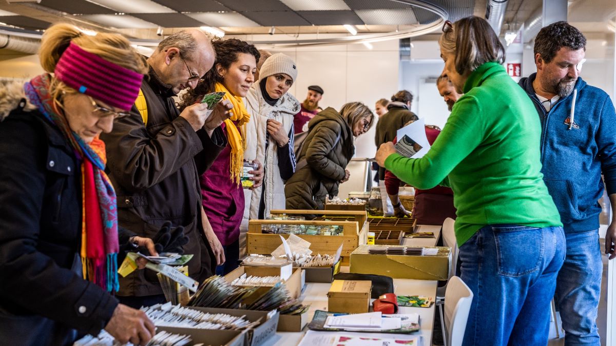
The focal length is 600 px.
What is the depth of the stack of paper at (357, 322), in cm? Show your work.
Edges: (325, 321), (401, 321)
True size ≈ 22.4 cm
Size in the image = 401 - 325 = 76 px
Depth = focal length × true size / size in the image = 600 × 22.4 / 76 = 176.8 cm
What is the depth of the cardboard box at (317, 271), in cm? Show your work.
Edges: (301, 268), (341, 261)
True size ≈ 15.7 cm
Size in the image = √((341 - 301)² + (268 - 261)²) = 41 px
Depth = focal length × true size / size in the image = 600 × 15.7 / 41 = 229.8 cm
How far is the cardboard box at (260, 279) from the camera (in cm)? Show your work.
Edges: (224, 276), (301, 293)
True size ≈ 28.0 cm
Size in the image = √((301 - 224)² + (293 - 276)²) = 79 px
Depth = focal length × true size / size in the image = 600 × 28.0 / 79 = 212.7 cm
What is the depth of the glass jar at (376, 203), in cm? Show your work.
Edges: (374, 187), (375, 215)
True size ≈ 21.9 cm
Size in the image = √((375 - 374)² + (215 - 187)²) = 28 px
Depth = focal length × true size / size in the image = 600 × 21.9 / 28 = 469.3 cm
